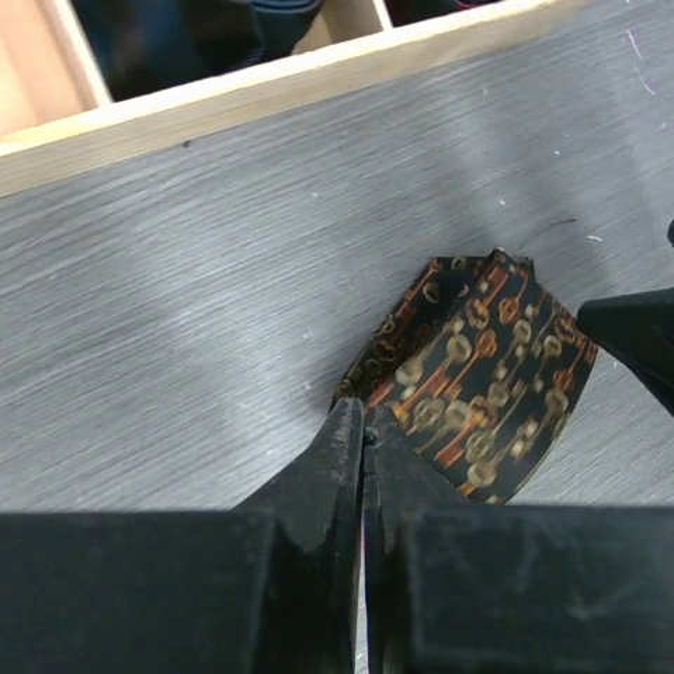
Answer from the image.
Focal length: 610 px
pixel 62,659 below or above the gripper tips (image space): below
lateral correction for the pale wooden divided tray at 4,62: left
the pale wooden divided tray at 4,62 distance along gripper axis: 139mm
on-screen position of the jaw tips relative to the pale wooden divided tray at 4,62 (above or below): below
